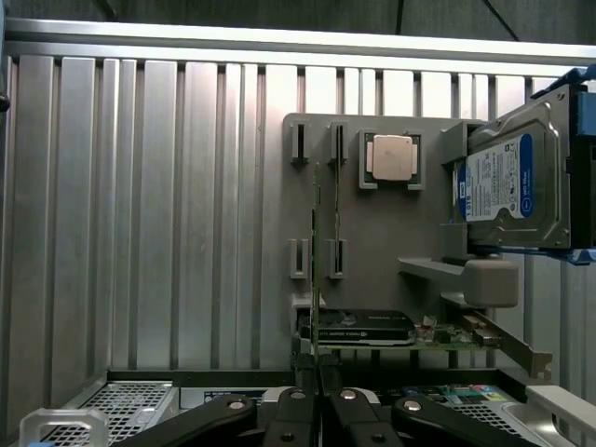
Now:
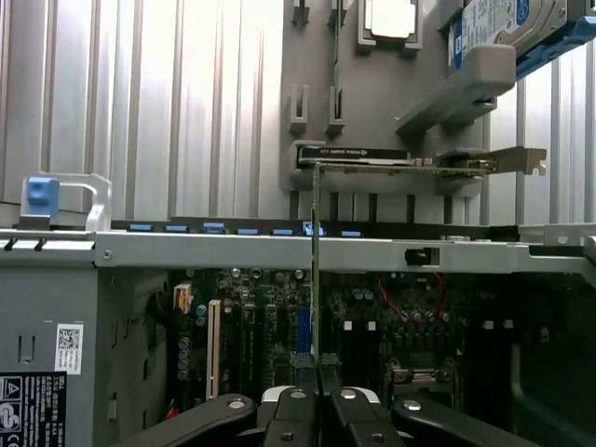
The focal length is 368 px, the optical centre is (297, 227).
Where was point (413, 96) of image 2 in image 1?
[417, 235]
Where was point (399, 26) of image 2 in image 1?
[402, 168]
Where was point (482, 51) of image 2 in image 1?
[483, 271]
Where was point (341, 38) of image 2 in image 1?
[342, 180]
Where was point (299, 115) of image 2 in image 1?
[299, 268]
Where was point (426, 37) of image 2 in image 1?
[430, 175]
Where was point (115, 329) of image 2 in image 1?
out of view
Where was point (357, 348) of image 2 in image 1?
out of view
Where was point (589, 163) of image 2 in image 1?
out of view
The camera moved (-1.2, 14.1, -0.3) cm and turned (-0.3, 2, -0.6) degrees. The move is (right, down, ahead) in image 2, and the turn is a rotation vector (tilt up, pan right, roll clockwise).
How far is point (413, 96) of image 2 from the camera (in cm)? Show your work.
Match in image 1: (417, 235)
Lens distortion: small
With the camera's turn undone = (417, 235) rotated by (0.3, -2, 0.6) degrees = (403, 234)
Shift in y = 234 - 96 = 138 px
Pixels from centre = 234 - 227 = 7 px
Depth = (focal length × move down - pixels from centre × move ahead) / shift = (368 × 14.1 - 7 × (-0.3)) / 138 = (5188.8 - (-2.1)) / 138 = 5190.9 / 138 = 37.6 cm
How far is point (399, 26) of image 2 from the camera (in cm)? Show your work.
Match in image 1: (402, 168)
Lens distortion: small
With the camera's turn undone = (402, 168) rotated by (0.3, -2, 0.6) degrees = (389, 168)
Shift in y = 168 - 26 = 142 px
Pixels from centre = 168 - 227 = -59 px
Depth = (focal length × move down - pixels from centre × move ahead) / shift = (368 × 14.1 - (-59) × (-0.3)) / 142 = (5188.8 - 17.7) / 142 = 5171.1 / 142 = 36.4 cm
